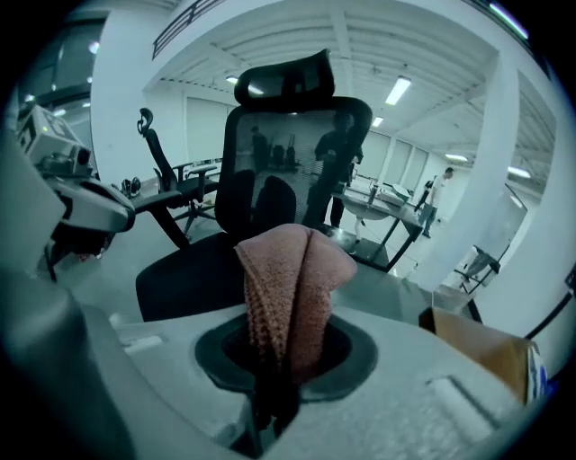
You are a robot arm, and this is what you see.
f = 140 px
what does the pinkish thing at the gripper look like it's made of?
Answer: It looks like soft, textured fabric, like a towel or cloth.
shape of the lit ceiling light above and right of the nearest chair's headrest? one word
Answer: rectangular
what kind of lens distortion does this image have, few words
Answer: strong fisheye, dark corners
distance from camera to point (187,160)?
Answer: 3015 millimetres
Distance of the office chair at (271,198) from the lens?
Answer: 401 millimetres
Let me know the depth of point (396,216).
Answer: 928 millimetres
